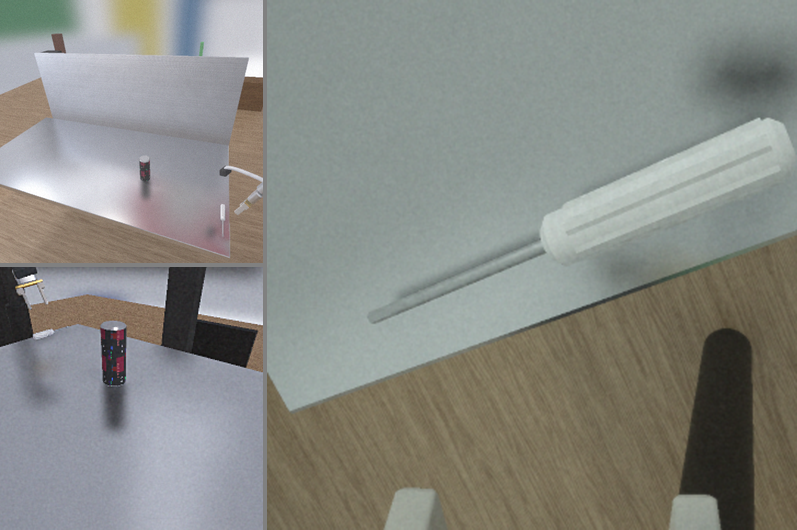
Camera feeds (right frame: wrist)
Prompt: Estimate the straight-line distance from the gripper tips to the screwdriver. In mm, please. Return JSON.
Response: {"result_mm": 85}

